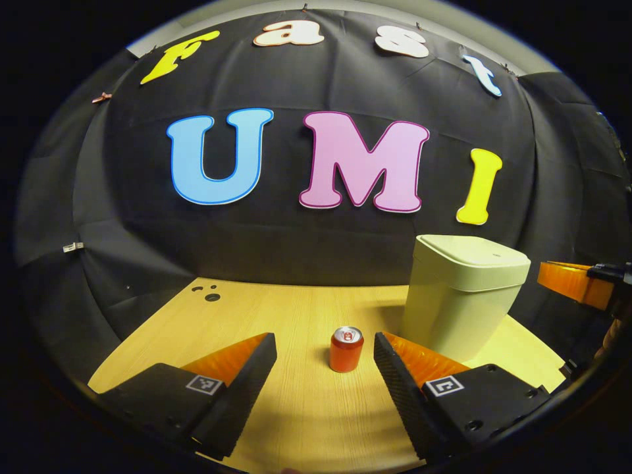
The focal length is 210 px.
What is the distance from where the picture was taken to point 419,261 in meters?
0.380

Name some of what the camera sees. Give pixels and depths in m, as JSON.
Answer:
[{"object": "red pop can", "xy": [347, 349], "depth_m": 0.319}, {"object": "wooden table", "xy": [270, 309], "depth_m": 0.568}, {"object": "pale green garbage bin", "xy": [461, 296], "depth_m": 0.244}]

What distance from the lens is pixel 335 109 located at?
0.483m

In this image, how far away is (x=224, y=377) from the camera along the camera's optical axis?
0.080 m

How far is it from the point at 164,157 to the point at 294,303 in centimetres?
66.0

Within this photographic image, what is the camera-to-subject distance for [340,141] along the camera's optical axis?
0.516 meters

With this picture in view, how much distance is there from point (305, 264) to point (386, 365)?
21.79 inches

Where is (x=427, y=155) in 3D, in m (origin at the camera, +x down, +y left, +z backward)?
(-0.278, -0.328, -0.521)

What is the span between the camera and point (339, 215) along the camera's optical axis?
592 millimetres

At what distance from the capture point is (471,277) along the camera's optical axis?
0.230m

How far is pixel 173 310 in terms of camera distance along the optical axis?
496 millimetres

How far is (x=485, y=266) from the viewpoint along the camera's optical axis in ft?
0.723

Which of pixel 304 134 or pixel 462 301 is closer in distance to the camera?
pixel 462 301

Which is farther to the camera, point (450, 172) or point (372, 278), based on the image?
point (372, 278)

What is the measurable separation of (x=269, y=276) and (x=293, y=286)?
9.5cm

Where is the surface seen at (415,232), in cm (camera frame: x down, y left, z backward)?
(-1.9, -30.5, -59.5)

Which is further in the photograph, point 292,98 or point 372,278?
point 372,278

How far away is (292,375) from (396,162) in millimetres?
652
